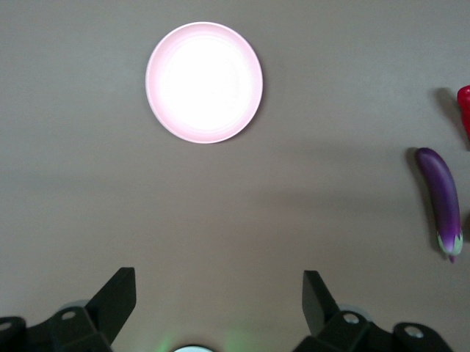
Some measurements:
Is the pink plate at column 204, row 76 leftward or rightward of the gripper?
left
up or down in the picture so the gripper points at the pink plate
up
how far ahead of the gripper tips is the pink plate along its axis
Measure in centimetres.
34.8
